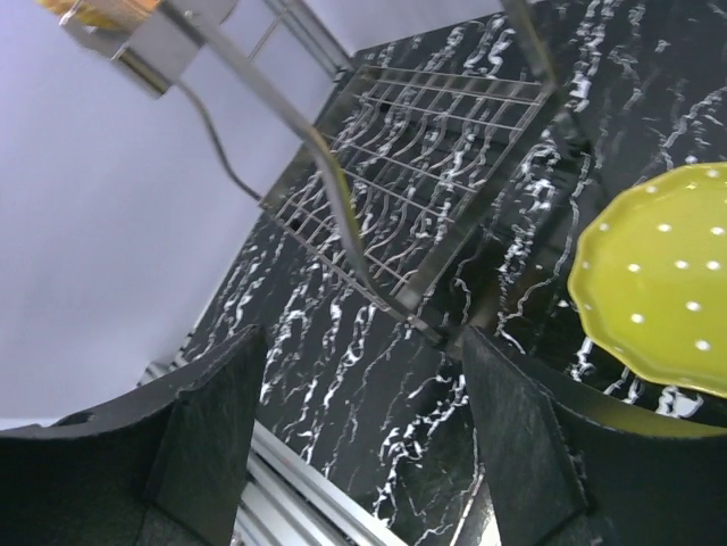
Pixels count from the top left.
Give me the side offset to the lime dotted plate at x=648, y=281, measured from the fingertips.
right: 23.5 cm
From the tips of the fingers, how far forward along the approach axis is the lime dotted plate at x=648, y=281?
15.2 cm
